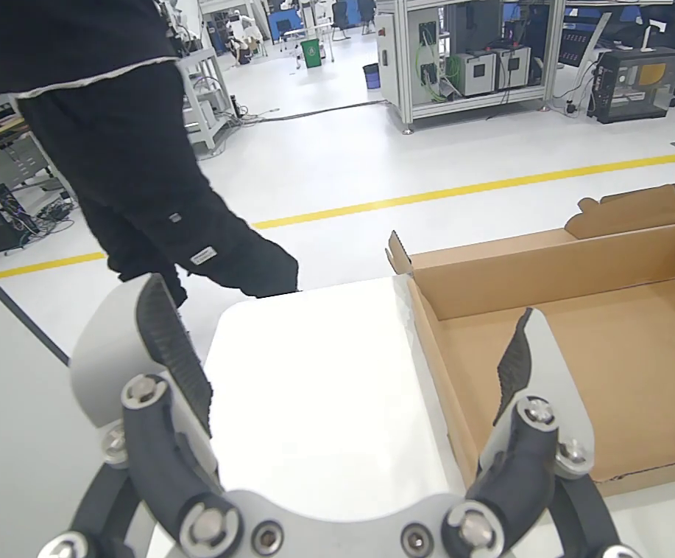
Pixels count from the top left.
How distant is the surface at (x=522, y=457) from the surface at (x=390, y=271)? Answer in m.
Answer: 1.562 m
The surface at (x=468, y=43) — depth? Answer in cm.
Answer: 292.0 cm
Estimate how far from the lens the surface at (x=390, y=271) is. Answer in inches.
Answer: 63.6 in
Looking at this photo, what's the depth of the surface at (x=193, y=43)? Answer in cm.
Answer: 362.6 cm
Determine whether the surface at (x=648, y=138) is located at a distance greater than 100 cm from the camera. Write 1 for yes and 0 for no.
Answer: 1
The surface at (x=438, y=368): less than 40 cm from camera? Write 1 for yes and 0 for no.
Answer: 1
